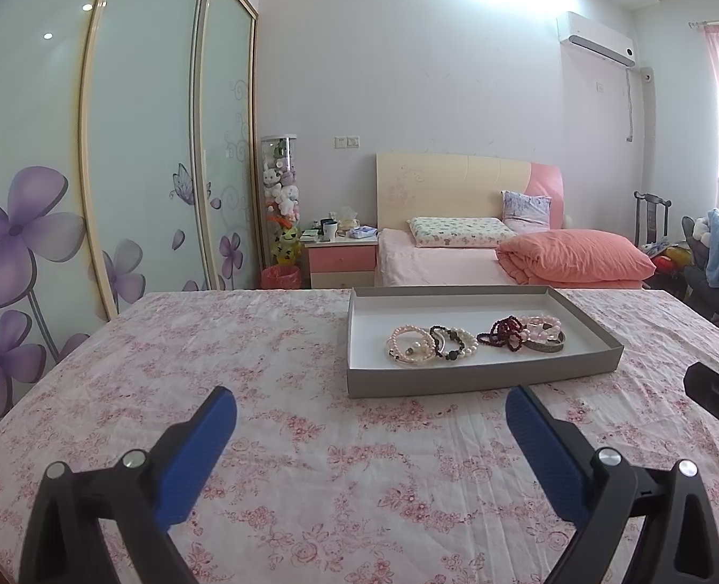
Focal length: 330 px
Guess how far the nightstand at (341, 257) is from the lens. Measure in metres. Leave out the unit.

2.132

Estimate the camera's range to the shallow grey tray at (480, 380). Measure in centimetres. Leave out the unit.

29.9

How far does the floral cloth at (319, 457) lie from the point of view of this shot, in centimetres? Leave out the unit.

24.0

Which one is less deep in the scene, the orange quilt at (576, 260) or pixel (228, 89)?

orange quilt at (576, 260)

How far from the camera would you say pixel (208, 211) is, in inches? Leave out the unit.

60.8

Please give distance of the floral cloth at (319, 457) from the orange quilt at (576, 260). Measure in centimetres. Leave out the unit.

134.4

